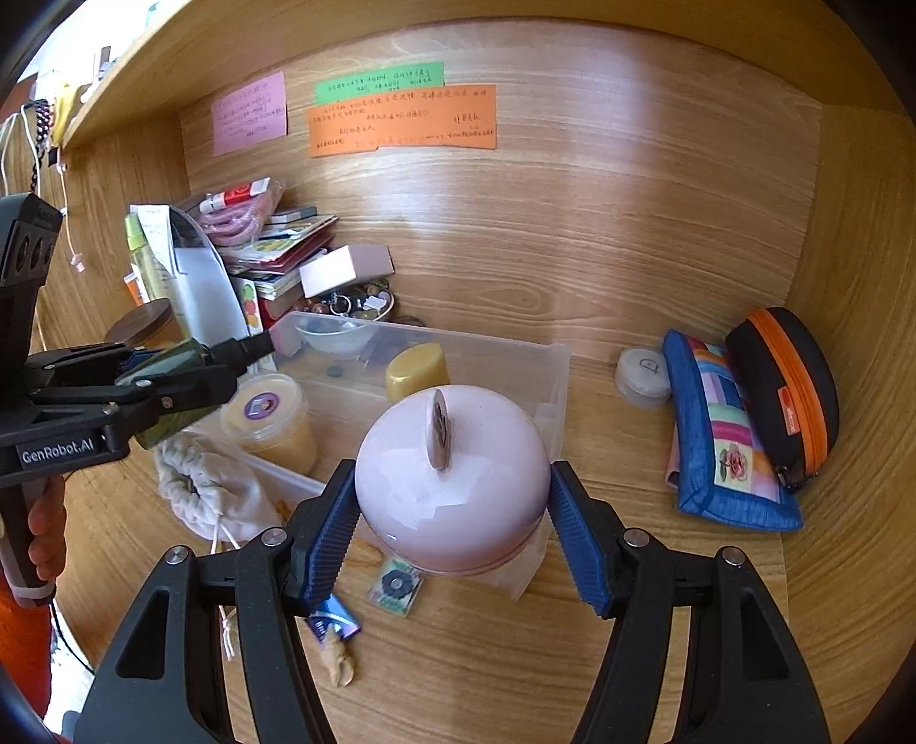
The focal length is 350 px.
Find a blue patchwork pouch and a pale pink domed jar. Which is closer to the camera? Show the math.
Blue patchwork pouch: at (727, 435), depth ≈ 19.2 cm
Pale pink domed jar: at (453, 515), depth ≈ 8.5 cm
Compare the depths: 8.5 < 19.2
Answer: pale pink domed jar
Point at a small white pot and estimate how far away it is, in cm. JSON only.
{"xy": [644, 372], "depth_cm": 30.3}
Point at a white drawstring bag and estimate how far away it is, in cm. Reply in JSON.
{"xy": [195, 487], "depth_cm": 15.3}
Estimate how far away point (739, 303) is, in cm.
25.9
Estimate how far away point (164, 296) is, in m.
0.324
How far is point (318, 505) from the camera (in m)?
0.086
